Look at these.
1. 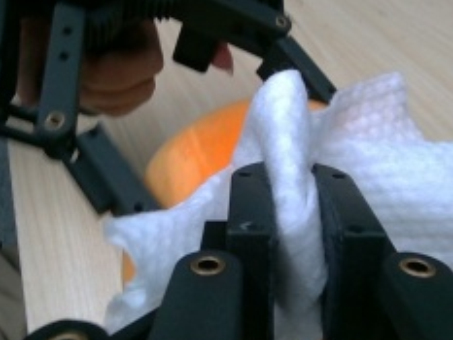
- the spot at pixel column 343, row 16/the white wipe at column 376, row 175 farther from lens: The spot at pixel column 343, row 16
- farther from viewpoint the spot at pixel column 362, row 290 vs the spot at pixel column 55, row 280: The spot at pixel column 55, row 280
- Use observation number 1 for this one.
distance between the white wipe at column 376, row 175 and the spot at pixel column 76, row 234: 200 millimetres
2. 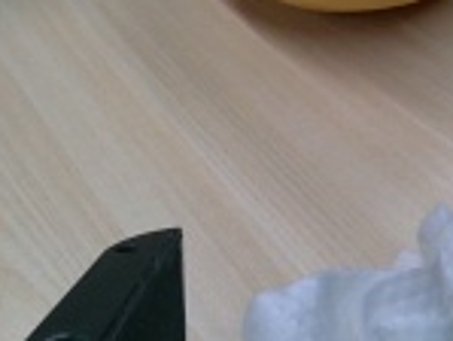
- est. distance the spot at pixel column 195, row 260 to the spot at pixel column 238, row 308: 21 millimetres
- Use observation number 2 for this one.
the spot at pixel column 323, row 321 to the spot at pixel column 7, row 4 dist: 218 millimetres
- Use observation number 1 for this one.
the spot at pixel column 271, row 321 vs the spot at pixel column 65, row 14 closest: The spot at pixel column 271, row 321
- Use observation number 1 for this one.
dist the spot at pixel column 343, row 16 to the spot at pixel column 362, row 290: 375 millimetres
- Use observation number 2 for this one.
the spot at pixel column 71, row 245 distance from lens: 201 millimetres
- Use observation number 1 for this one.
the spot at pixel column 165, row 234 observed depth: 100 millimetres
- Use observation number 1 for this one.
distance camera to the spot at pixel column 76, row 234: 253 millimetres
